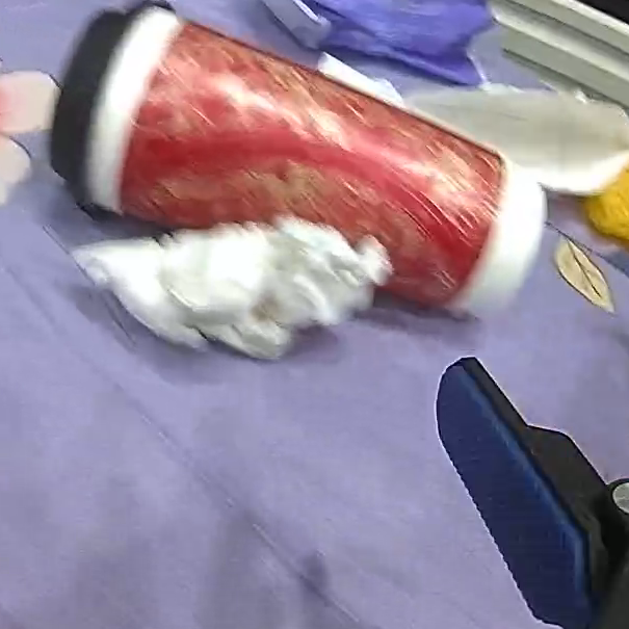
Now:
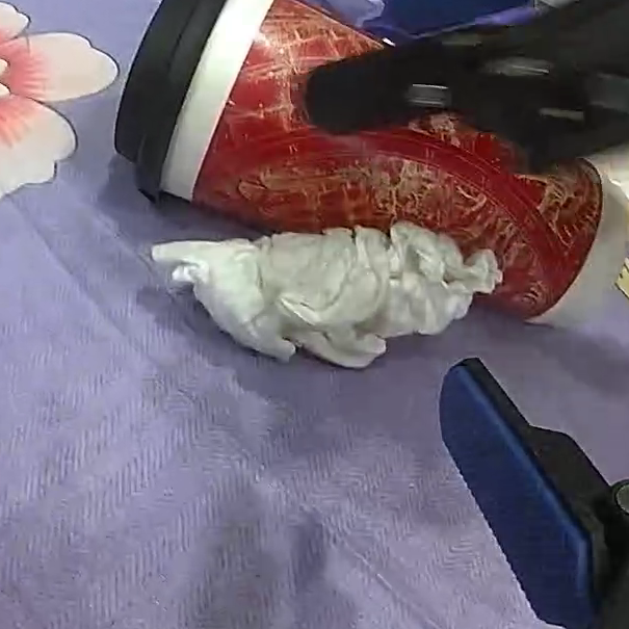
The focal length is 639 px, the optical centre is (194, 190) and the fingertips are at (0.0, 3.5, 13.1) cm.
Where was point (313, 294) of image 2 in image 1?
[206, 285]
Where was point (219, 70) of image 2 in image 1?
[126, 96]
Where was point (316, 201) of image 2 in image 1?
[217, 205]
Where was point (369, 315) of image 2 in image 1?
[261, 303]
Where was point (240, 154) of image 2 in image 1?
[147, 168]
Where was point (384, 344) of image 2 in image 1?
[285, 332]
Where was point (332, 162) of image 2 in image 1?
[227, 170]
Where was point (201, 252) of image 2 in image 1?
[111, 251]
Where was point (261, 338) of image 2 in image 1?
[168, 327]
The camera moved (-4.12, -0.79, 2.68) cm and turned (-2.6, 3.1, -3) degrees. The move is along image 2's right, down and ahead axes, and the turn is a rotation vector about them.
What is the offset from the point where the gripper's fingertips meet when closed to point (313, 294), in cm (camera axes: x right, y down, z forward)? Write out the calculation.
Match in image 1: (206, 285)
Lens distortion: small
With the camera's turn undone = (206, 285) rotated by (2.6, -3.1, 3) degrees = (167, 255)
Disparity in x = 167 - 313 = -146 px
Pixels from centre = 167 - 194 = -27 px
Depth = (focal length * move right - pixels from centre * move ahead) / disparity = (639 * (-4.12) - (-27) * 2.68) / (-146) = (-2632.68 - (-72.36)) / (-146) = -2560.32 / (-146) = 17.5 cm
Right of the camera = (x - centre x) * depth / focal length = (313 - 194) * 17.5 / 639 = 3.3 cm
Down from the camera = (y - centre y) * depth / focal length = (294 - 190) * 17.5 / 639 = 2.8 cm
From the fingertips = (right, down, depth) - fingertips = (3.3, 2.8, 17.5) - (0.0, 3.5, 13.1) = (3.3, -0.7, 4.4) cm
Would closing now pinch that exact spot? no
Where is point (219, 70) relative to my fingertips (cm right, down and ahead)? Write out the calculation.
Match in image 1: (126, 96)
Lens distortion: small
With the camera's turn undone = (126, 96) rotated by (2.6, -3.1, 3) degrees = (96, 61)
Disparity in x = 96 - 219 = -123 px
Pixels from centre = 96 - 194 = -98 px
Depth = (focal length * move right - pixels from centre * move ahead) / disparity = (639 * (-4.12) - (-98) * 2.68) / (-123) = (-2632.68 - (-262.64)) / (-123) = -2370.04 / (-123) = 19.3 cm
Right of the camera = (x - centre x) * depth / focal length = (219 - 194) * 19.3 / 639 = 0.8 cm
Down from the camera = (y - centre y) * depth / focal length = (70 - 190) * 19.3 / 639 = -3.6 cm
From the fingertips = (right, down, depth) - fingertips = (0.8, -3.6, 19.3) - (0.0, 3.5, 13.1) = (0.8, -7.1, 6.2) cm
Would closing now pinch that exact spot? no
